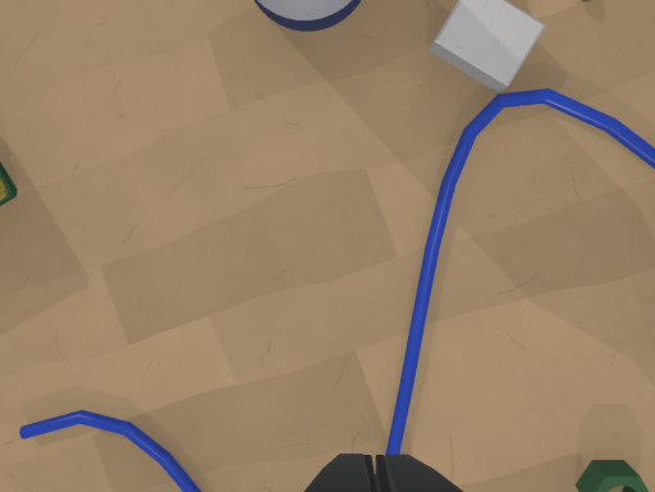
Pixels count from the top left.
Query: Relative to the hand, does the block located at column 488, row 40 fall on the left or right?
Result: Right
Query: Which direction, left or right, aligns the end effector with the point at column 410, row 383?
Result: Right
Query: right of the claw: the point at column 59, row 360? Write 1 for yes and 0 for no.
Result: 0
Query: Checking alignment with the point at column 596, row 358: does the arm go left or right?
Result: Right
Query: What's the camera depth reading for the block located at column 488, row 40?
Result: 19.8 cm
